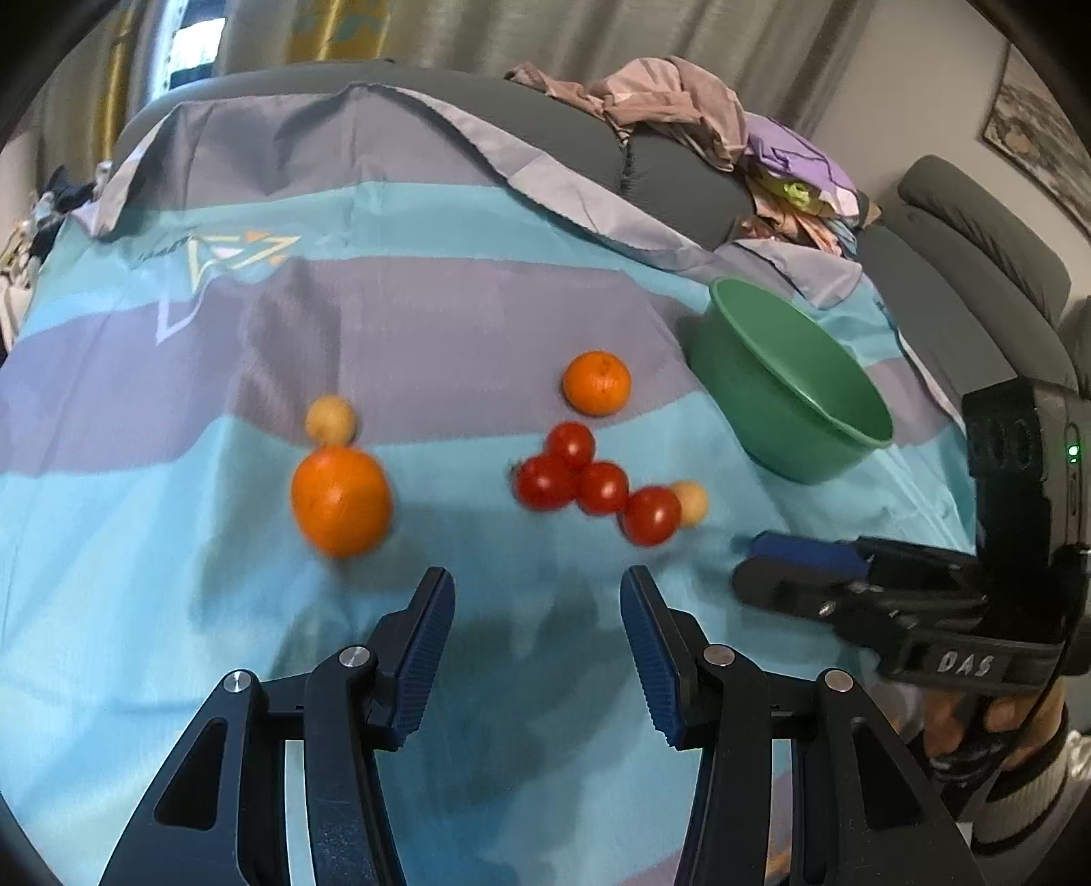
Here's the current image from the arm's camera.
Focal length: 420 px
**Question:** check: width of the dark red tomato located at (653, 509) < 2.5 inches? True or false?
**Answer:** True.

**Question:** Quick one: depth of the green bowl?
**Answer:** 9.1 inches.

